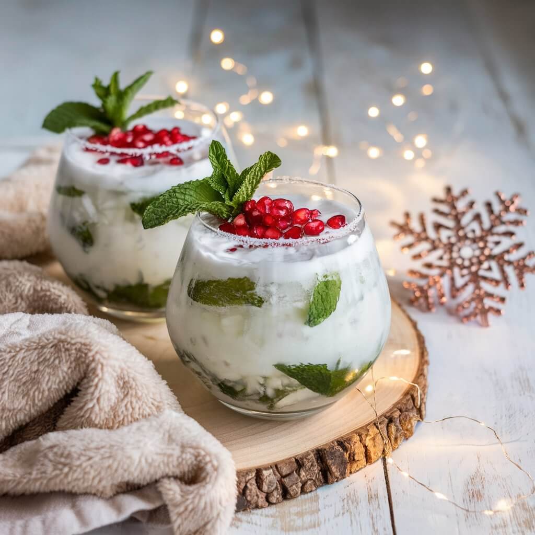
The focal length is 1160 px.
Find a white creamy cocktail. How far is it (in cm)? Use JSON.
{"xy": [281, 304], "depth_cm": 47.5}
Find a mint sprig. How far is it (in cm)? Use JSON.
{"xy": [211, 190], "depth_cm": 50.7}
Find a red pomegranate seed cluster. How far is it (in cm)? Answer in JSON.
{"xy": [278, 220], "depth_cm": 49.1}
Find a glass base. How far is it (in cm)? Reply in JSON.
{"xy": [276, 415], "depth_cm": 51.4}
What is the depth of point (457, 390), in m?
0.567
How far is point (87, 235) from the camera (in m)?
0.572
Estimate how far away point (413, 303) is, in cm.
64.5
